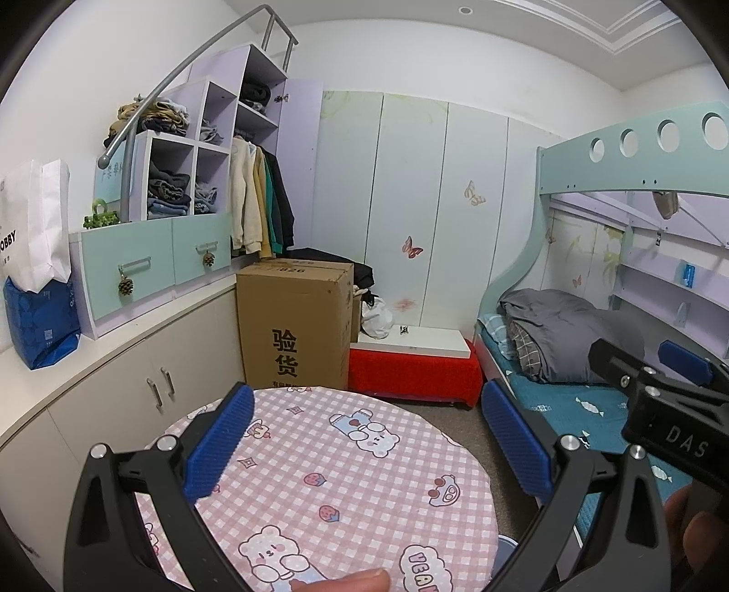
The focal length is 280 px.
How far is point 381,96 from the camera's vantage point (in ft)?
4.47

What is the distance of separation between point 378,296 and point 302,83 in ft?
4.80

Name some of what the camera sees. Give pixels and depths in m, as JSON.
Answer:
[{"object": "pink checked tablecloth", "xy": [328, 478], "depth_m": 0.363}]

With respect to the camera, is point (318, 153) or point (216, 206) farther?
point (318, 153)

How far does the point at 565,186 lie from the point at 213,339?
1788 millimetres

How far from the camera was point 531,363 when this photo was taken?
3.599 ft

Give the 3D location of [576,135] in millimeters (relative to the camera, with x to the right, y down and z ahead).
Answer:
(1462, -1175, 1266)

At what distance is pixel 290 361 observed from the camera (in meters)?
1.13

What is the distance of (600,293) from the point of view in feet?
5.05

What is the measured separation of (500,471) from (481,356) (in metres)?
0.71

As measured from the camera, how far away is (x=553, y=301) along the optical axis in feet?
4.67

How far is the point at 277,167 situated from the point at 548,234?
1701mm

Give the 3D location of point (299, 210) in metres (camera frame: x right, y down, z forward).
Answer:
(-0.393, -0.554, 1.550)

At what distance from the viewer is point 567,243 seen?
148.9 centimetres

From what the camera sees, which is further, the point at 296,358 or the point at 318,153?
the point at 318,153

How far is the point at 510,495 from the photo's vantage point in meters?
0.93

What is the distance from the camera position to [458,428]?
1.41 metres

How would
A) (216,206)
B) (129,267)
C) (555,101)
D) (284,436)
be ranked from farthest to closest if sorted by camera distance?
(555,101) → (216,206) → (129,267) → (284,436)
